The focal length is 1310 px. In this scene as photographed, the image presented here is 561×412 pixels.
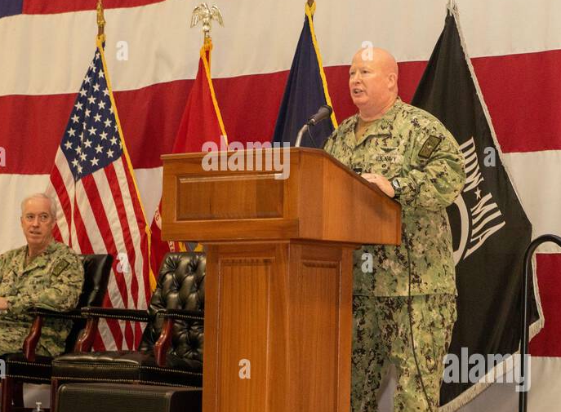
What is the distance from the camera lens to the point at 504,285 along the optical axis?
17.7 feet

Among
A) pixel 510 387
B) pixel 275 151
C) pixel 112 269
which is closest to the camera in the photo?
pixel 275 151

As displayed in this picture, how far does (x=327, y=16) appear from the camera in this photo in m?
6.34

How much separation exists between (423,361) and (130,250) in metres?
2.59

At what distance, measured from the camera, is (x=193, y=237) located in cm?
400

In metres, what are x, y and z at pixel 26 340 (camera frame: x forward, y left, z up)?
(6.00, 1.16, -0.62)

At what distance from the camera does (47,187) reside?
7.30 m

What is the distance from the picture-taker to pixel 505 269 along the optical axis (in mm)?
5384

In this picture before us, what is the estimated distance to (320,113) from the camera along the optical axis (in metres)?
3.86

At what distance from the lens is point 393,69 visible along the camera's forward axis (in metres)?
4.61

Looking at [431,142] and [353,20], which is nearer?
[431,142]

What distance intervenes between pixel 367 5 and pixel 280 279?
265 centimetres

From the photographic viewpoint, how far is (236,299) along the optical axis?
3.97 meters

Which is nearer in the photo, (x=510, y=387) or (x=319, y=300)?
(x=319, y=300)

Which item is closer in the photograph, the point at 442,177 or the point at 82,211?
the point at 442,177

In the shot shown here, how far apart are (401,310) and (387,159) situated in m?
0.52

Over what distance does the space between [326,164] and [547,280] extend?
2.00 m

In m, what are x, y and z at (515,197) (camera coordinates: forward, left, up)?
(5.43, -0.97, 0.04)

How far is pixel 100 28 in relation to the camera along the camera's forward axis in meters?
7.02

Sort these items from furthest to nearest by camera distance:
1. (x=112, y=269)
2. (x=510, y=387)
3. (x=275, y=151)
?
(x=112, y=269) > (x=510, y=387) > (x=275, y=151)

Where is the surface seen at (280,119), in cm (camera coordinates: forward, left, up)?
(608, 0, 40)

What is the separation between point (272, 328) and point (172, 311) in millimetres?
1972

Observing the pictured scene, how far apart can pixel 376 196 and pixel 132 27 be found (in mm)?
3325
